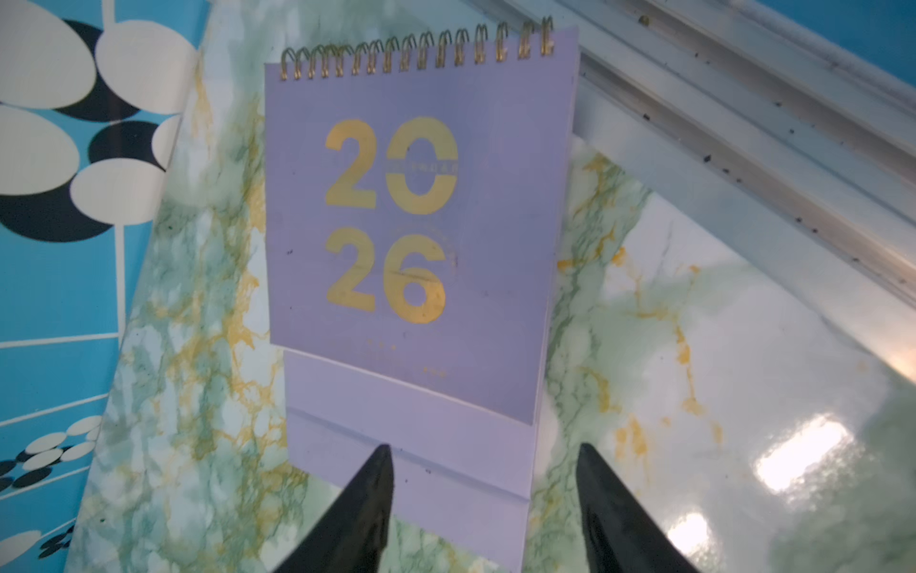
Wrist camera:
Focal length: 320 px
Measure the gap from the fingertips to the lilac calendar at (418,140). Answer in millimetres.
It's 113 mm.
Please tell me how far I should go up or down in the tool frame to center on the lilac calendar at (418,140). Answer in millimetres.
It's 78 mm up in the gripper's frame.
